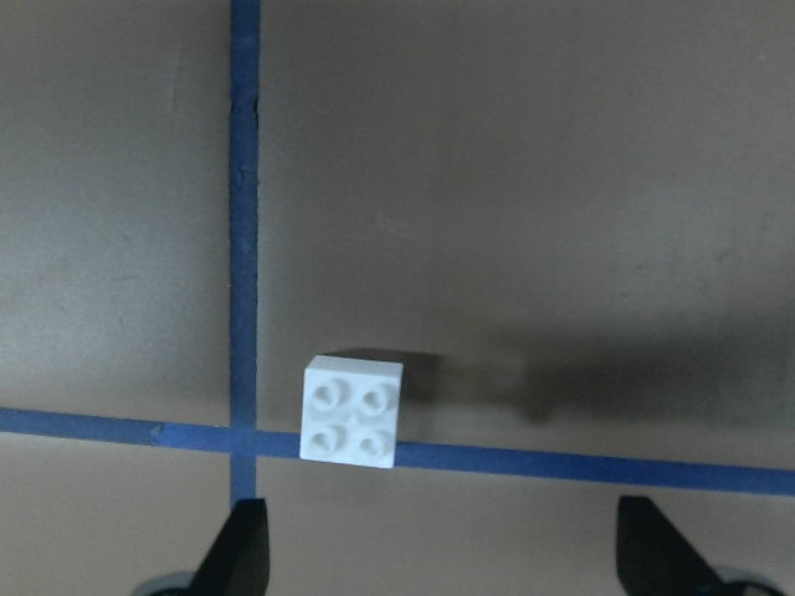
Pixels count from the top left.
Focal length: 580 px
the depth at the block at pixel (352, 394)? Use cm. about 19cm
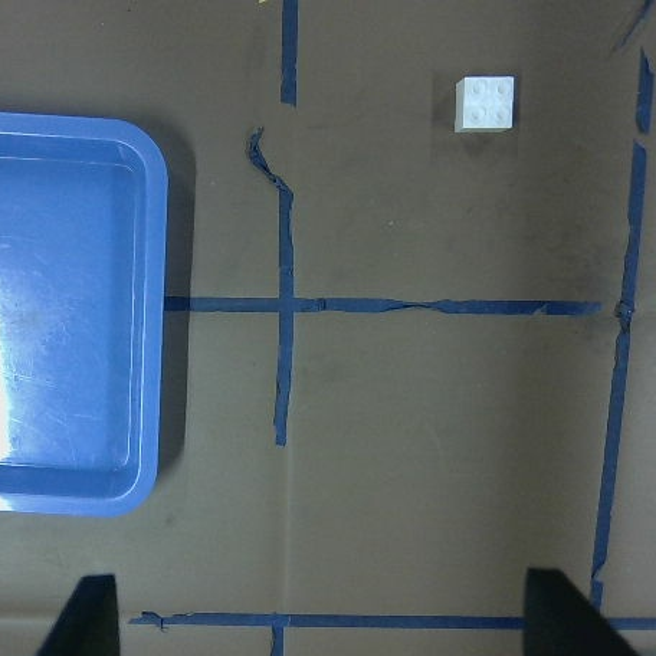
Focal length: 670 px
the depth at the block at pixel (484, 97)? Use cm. about 43cm
